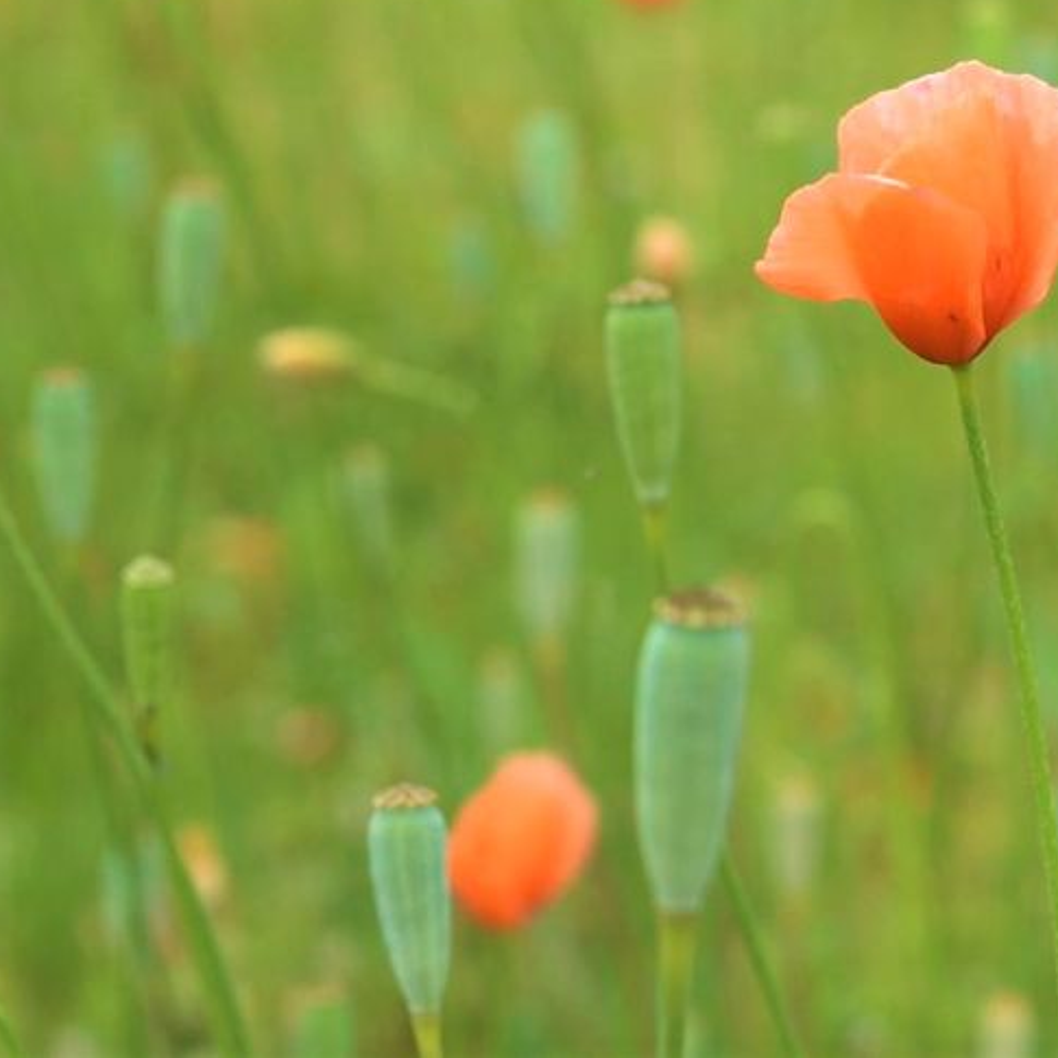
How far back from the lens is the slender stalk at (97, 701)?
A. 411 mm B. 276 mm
A
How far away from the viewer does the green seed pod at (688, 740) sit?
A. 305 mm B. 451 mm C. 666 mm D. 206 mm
A
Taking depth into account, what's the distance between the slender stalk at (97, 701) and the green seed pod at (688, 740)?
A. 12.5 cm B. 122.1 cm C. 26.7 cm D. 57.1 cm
A
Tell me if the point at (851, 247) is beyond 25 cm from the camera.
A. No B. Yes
B
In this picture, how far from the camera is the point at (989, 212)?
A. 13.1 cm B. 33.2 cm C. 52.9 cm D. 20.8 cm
B
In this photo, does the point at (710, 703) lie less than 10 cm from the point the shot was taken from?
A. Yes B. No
B
